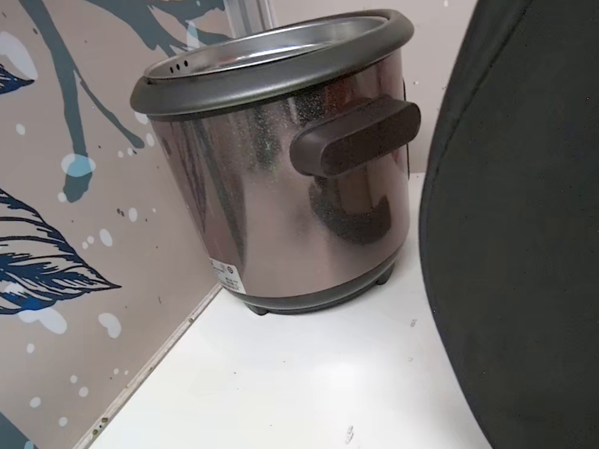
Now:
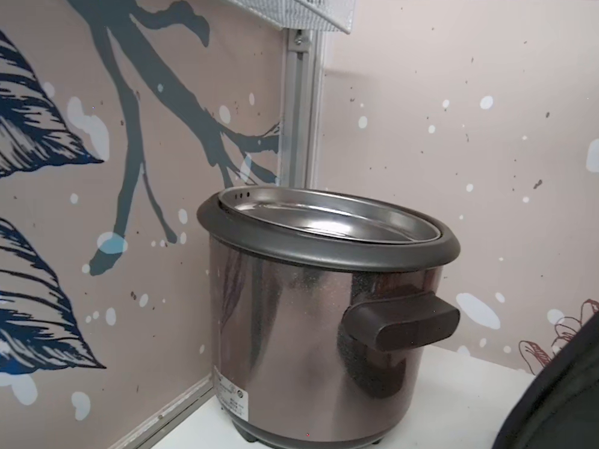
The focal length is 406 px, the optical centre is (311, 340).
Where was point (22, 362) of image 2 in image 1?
[39, 297]
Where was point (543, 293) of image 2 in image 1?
hidden
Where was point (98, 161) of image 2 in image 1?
[28, 81]
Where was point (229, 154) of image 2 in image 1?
[167, 29]
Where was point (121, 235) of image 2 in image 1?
[84, 153]
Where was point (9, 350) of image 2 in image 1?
[23, 289]
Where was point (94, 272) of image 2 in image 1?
[72, 199]
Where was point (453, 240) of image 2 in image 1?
[401, 20]
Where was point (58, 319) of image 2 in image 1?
[56, 252]
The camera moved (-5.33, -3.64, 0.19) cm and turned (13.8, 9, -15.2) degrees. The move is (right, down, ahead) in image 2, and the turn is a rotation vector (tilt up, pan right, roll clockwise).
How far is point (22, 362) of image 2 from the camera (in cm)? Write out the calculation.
In image 1: (39, 297)
Lens distortion: small
Corrected for the turn = (39, 297) rotated by (-13.8, -9, 15.2) degrees = (-47, 308)
Disparity in x = -47 - 22 = -69 px
Pixels from centre = -47 - 311 = -358 px
Depth = (focal length * move right - pixels from centre * move ahead) / disparity = (406 * (-5.33) - (-358) * 0.19) / (-69) = (-2163.98 - (-68.02)) / (-69) = -2095.96 / (-69) = 30.4 cm
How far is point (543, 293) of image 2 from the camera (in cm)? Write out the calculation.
In image 1: hidden, so can't triangulate
Depth: about 50.7 cm
